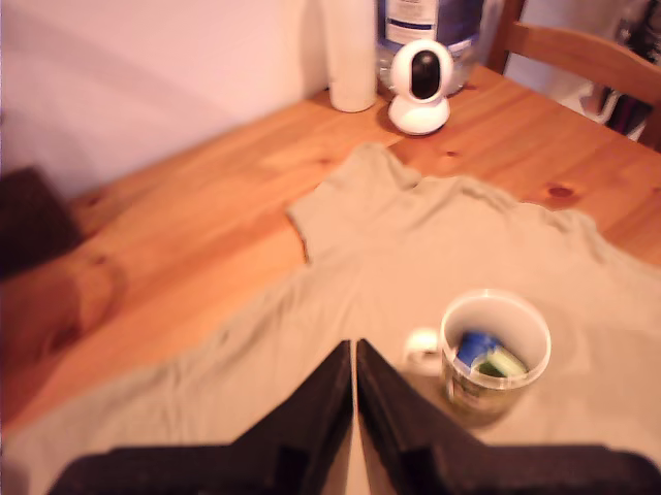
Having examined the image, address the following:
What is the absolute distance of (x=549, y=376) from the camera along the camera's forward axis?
41.6 centimetres

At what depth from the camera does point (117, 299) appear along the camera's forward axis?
50.5cm

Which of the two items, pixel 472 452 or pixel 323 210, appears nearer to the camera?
pixel 472 452

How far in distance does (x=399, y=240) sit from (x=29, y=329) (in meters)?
0.403

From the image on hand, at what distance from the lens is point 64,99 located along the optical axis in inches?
21.32

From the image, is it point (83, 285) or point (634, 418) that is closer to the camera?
point (634, 418)

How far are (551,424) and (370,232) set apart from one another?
262 millimetres

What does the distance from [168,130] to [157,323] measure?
292 millimetres

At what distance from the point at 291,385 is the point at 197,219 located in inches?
10.15

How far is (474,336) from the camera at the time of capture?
399mm

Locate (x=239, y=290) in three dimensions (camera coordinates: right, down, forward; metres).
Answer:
(-0.102, 0.042, 0.503)

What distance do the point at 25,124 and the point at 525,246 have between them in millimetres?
576

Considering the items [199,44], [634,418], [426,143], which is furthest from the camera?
[426,143]

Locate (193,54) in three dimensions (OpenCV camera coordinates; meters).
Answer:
(-0.178, -0.251, 0.595)

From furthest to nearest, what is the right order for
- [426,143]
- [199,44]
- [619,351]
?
[426,143], [199,44], [619,351]

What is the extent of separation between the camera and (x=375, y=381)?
0.330 feet

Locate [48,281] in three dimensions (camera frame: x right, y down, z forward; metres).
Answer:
(-0.322, 0.033, 0.528)

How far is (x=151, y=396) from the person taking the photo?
424 mm

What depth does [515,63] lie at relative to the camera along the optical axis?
968mm

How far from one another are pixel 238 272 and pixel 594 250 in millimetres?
384

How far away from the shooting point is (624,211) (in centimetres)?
53.8

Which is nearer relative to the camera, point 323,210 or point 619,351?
point 619,351

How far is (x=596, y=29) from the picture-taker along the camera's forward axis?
3.601 ft
